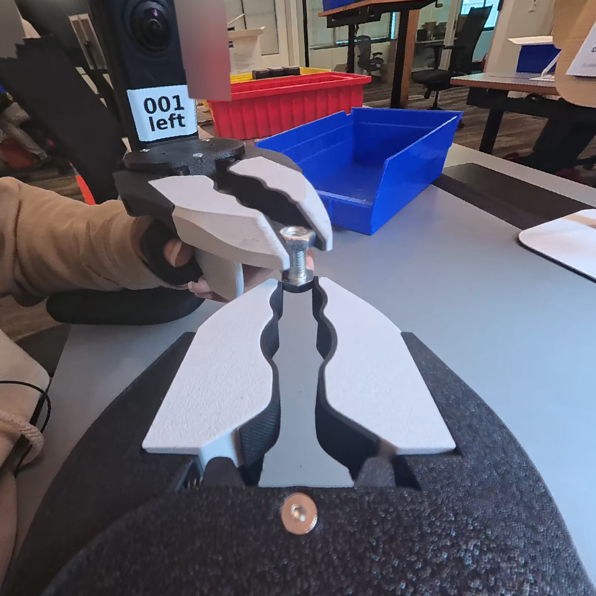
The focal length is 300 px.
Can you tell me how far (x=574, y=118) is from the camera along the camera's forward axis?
4.711 ft

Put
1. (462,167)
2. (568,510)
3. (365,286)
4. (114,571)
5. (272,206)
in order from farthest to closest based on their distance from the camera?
(462,167), (365,286), (568,510), (272,206), (114,571)

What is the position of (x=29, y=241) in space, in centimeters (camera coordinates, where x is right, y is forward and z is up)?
(-26.7, 30.3, 5.6)

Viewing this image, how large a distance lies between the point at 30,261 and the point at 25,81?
89.7 cm

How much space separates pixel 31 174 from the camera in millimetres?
3610

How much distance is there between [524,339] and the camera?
26.4 centimetres

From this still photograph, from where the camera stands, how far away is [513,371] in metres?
0.240

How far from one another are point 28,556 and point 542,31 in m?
6.350

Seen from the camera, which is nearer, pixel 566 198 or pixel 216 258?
pixel 216 258

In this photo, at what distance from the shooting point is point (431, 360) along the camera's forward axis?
0.084 meters

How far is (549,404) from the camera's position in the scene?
0.217 metres

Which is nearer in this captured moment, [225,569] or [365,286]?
[225,569]

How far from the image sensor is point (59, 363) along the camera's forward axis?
287 millimetres

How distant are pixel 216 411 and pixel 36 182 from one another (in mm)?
4535

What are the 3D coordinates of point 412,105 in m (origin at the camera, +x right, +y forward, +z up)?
(1.580, 4.183, 2.651)

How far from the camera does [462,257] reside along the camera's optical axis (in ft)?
1.195

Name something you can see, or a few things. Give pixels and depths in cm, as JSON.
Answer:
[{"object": "hex nut", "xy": [297, 235], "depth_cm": 12.0}, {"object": "silver bolt", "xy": [297, 264], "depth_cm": 12.4}, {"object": "grey table", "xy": [485, 331], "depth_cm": 27.4}, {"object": "red bin", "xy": [289, 100], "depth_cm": 76.2}]

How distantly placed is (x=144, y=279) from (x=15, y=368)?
120 mm
